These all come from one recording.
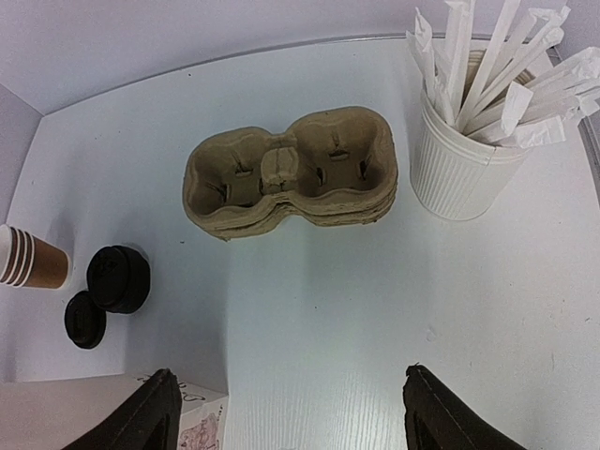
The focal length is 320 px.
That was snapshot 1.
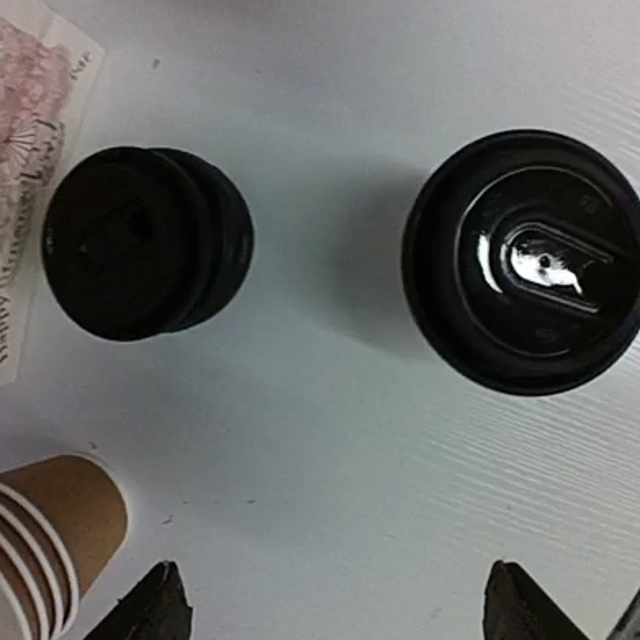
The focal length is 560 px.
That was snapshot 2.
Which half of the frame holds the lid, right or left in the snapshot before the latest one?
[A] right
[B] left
B
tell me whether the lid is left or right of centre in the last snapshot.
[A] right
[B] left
A
